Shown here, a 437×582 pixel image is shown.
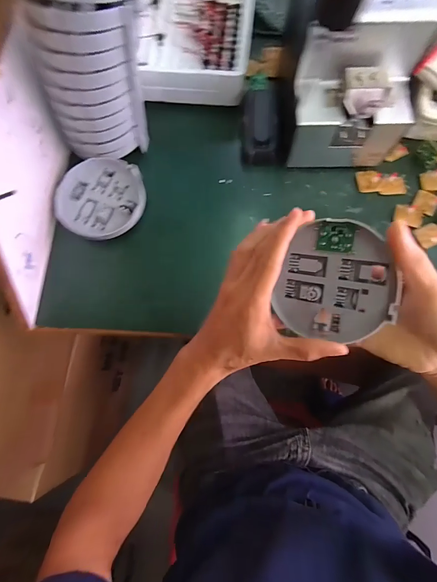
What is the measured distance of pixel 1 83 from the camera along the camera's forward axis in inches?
11.37

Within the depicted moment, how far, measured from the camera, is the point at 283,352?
26.5cm

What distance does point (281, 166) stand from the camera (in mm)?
398

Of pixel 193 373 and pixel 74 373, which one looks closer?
pixel 193 373

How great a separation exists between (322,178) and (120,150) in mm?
268

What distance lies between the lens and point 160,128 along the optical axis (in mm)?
468

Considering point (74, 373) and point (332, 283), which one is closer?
point (332, 283)

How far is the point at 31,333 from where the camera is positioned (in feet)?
1.439

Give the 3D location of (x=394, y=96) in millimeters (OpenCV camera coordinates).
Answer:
(193, -213, 328)

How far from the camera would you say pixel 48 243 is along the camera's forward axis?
372mm

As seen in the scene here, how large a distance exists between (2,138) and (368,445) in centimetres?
63.9

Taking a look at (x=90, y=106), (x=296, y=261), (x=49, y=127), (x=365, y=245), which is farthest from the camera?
(x=49, y=127)

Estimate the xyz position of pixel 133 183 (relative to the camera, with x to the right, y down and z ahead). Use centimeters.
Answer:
(-10.7, -13.6, 37.7)

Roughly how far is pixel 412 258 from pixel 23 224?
1.232 feet

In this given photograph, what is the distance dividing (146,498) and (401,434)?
45.0 cm

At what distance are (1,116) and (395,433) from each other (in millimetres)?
701

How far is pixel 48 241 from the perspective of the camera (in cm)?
37.2

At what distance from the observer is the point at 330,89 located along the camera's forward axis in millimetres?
326

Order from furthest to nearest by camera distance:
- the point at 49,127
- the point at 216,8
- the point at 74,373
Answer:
the point at 74,373 → the point at 216,8 → the point at 49,127

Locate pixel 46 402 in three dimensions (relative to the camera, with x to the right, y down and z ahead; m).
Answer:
(-0.284, 0.184, 0.494)

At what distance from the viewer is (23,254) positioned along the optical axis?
330 mm

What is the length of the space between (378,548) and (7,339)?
0.500 meters

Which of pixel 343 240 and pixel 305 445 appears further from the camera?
pixel 305 445
